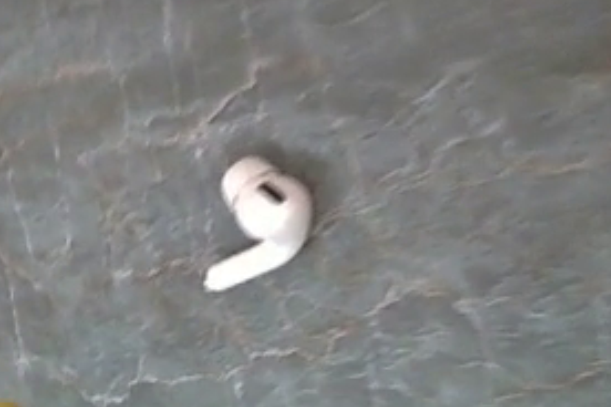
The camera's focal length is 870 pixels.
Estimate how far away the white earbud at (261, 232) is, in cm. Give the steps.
Real size ≈ 2.5 cm
Endpoints: (253, 278), (273, 167)
Size in pixels = √((273 − 253)² + (278 − 167)²) = 113 px
Depth = focal length × real size ÷ size in pixels = 870 × 2.5 ÷ 113 = 19.2 cm
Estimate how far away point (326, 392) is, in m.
0.19
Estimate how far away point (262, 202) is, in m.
0.18
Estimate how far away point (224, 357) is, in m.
0.20
